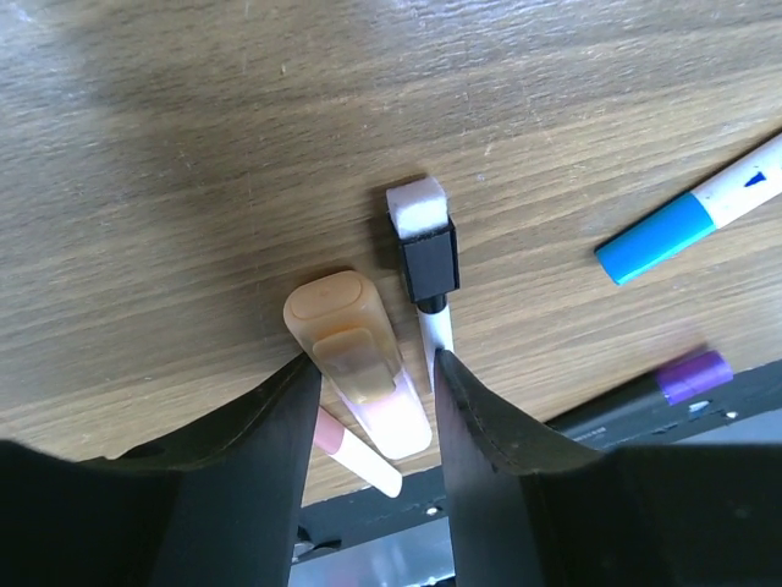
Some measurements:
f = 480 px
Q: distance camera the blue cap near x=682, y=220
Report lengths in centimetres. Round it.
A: Approximately 13 cm.
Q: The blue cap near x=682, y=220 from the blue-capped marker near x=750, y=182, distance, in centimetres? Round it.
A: Approximately 2 cm.
